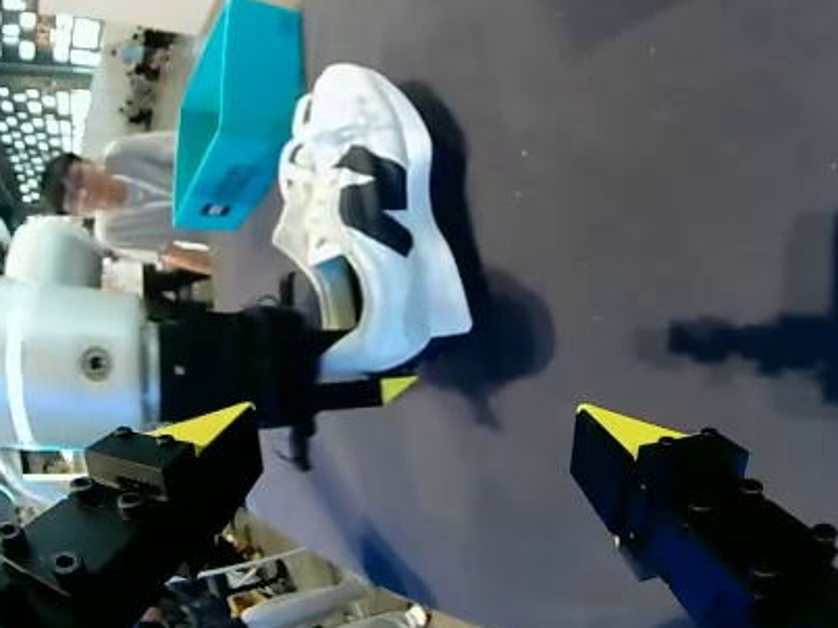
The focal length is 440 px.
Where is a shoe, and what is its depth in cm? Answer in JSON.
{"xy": [354, 169], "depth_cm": 33.9}
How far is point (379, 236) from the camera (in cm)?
32.2
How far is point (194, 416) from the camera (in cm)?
20.8
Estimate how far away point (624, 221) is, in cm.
27.2
